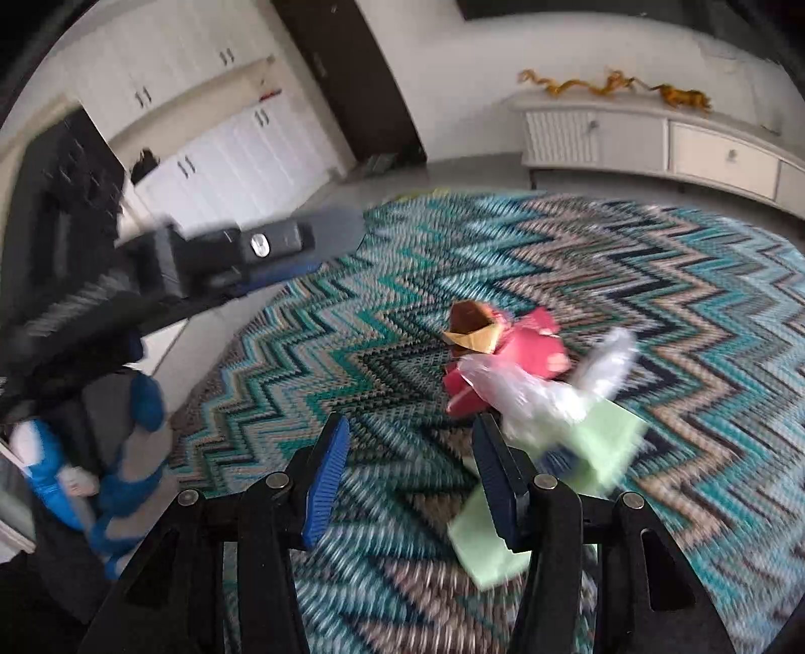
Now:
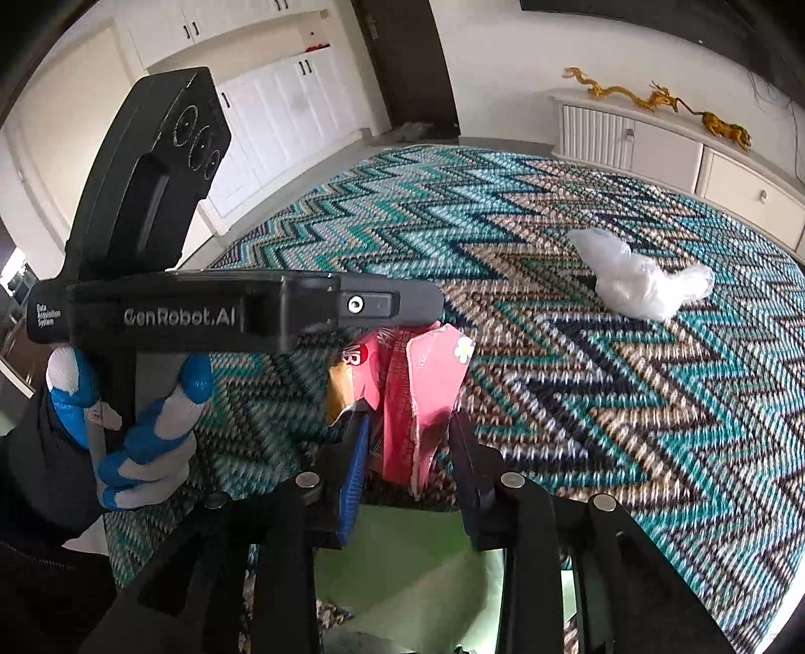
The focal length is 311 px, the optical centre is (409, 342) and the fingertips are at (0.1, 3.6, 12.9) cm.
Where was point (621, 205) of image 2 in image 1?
[627, 239]
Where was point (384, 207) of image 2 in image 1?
[389, 284]
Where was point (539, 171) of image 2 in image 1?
[538, 213]
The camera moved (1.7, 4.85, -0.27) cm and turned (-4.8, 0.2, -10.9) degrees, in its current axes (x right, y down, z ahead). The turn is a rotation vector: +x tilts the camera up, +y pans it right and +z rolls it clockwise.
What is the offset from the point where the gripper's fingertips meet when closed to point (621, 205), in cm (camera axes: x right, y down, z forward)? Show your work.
Match in image 1: (627, 239)
Lens distortion: too large to triangulate
Estimated depth ≈ 19.7 cm
Right of the camera ≈ 17.8 cm
Down from the camera ≈ -11.5 cm
Offset = (right, down, depth) − fingertips = (17.8, -11.5, 19.7) − (0.1, 3.6, 12.9) = (17.7, -15.1, 6.8) cm
Would the fingertips close on that exact spot? no
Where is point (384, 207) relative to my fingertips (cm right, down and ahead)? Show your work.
Match in image 1: (389, 284)
Lens distortion: too large to triangulate
Estimated depth ≈ 26.9 cm
Right of the camera ≈ -2.4 cm
Down from the camera ≈ -12.5 cm
Offset = (right, down, depth) − fingertips = (-2.4, -12.5, 26.9) − (0.1, 3.6, 12.9) = (-2.5, -16.1, 14.0) cm
Would the fingertips close on that exact spot? no
